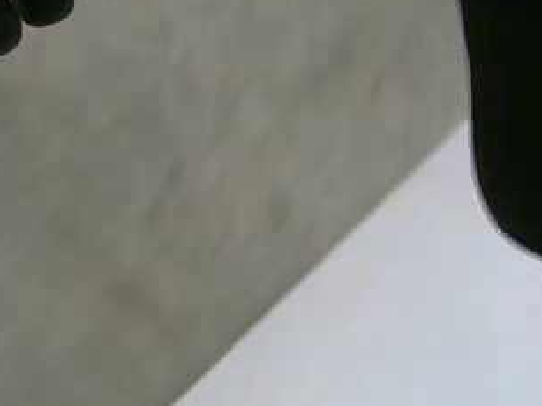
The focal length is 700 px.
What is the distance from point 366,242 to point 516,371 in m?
0.299

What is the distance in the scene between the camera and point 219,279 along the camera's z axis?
67.7 cm

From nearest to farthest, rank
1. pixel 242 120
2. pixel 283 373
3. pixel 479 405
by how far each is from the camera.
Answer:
pixel 479 405 → pixel 283 373 → pixel 242 120

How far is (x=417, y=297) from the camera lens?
21.50 inches

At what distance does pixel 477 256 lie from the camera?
21.54 inches

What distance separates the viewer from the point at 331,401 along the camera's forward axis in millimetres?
491

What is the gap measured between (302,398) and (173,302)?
182 millimetres

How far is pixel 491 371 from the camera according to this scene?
0.422m

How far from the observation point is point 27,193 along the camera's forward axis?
582mm

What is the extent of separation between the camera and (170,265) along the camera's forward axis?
0.650 meters

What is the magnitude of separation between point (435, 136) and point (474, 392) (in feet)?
1.595

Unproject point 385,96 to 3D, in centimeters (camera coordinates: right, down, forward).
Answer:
(13.3, -12.6, 81.9)

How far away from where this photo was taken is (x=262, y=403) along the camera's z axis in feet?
1.771

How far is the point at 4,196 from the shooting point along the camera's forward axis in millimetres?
571

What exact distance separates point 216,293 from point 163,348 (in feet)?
0.241

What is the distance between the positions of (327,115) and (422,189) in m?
0.130

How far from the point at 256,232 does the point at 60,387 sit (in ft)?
0.783

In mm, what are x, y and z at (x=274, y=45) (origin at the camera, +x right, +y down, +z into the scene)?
(3, -170, 737)

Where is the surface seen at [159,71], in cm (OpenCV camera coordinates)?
(-10.8, -12.7, 65.9)

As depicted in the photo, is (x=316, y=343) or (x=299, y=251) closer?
(x=316, y=343)

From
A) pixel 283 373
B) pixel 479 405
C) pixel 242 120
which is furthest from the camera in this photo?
pixel 242 120

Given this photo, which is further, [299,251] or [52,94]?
[299,251]

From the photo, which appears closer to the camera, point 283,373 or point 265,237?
point 283,373
